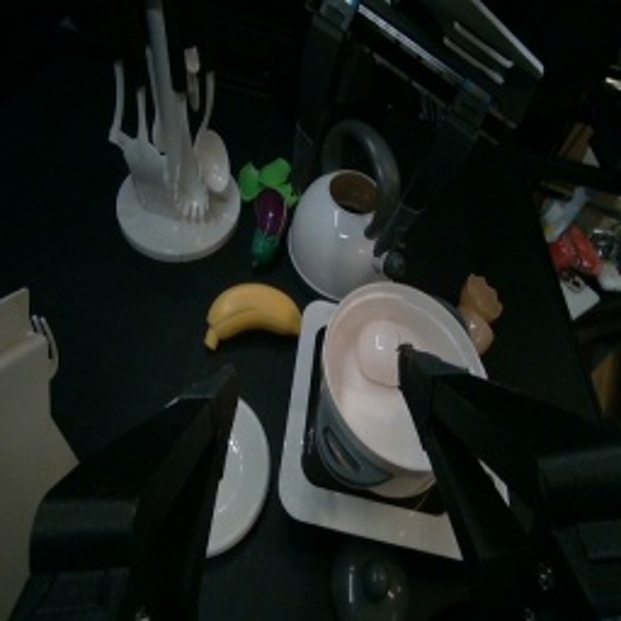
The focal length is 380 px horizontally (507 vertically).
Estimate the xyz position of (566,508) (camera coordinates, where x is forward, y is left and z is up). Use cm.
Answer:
(7.1, -4.8, -2.8)

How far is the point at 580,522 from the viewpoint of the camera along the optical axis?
7.2 cm

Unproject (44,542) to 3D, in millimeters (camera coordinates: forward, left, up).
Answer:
(68, 48, -31)

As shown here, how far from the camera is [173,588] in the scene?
9.8cm

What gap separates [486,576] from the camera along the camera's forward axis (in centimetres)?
9.9

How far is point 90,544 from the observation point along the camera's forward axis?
0.224ft

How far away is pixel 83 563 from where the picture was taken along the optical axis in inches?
2.69

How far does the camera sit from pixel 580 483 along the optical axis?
0.072 metres

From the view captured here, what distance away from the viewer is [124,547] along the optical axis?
68mm

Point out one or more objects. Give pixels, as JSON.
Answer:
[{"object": "white rack", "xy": [166, 171]}, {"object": "white pot", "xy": [377, 408]}, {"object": "white kettle", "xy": [340, 224]}]

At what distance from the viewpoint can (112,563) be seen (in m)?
0.069
